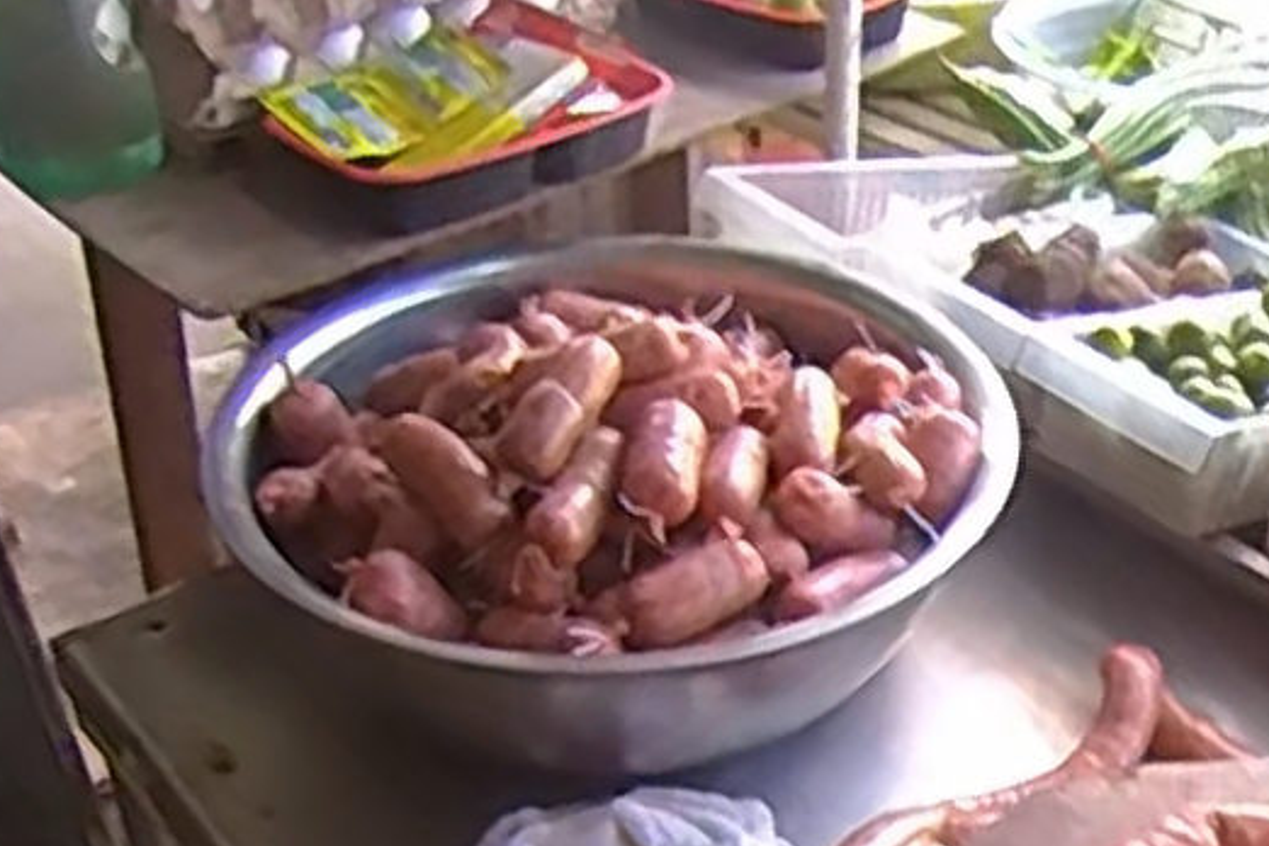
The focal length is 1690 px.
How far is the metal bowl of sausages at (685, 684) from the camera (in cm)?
82.6
